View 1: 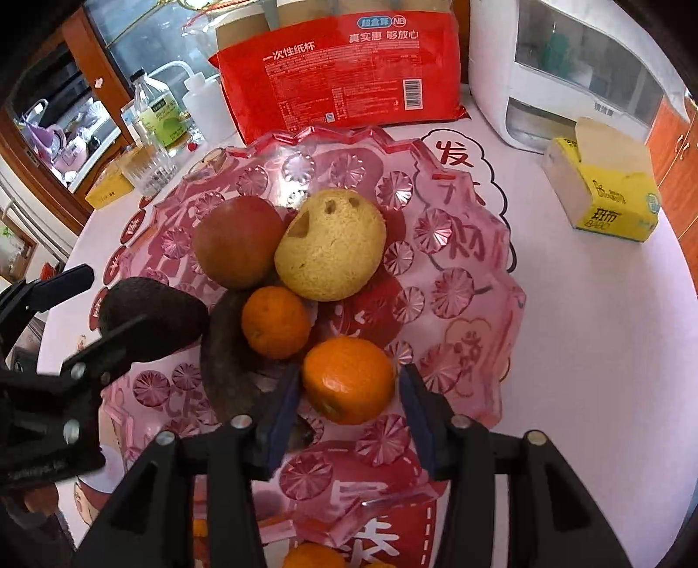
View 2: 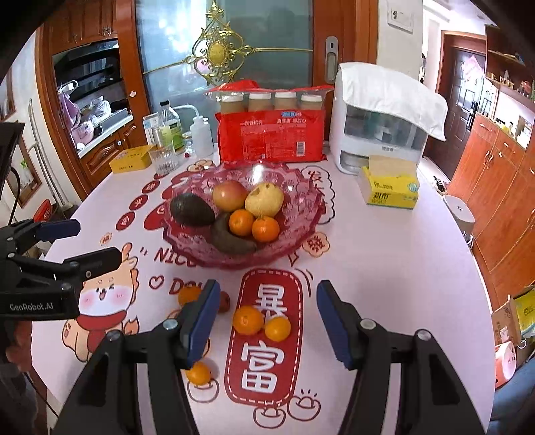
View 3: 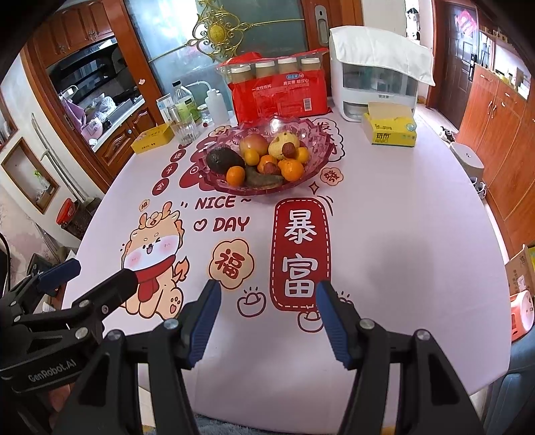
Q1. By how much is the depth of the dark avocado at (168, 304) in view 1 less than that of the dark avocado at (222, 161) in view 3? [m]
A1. 0.236 meters

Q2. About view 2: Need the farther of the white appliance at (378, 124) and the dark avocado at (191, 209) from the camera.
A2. the white appliance

